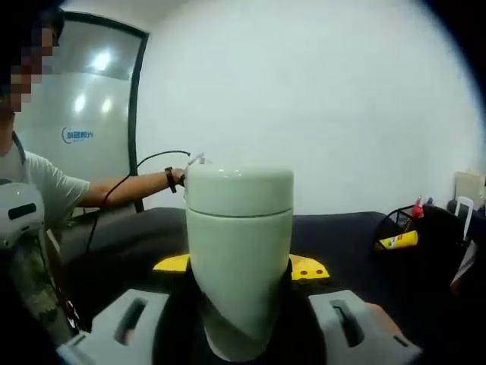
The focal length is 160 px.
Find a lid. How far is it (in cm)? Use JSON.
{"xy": [248, 190], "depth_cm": 6.3}
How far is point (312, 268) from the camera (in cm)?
7.8
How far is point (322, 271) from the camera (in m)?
0.074
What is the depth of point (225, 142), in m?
0.676
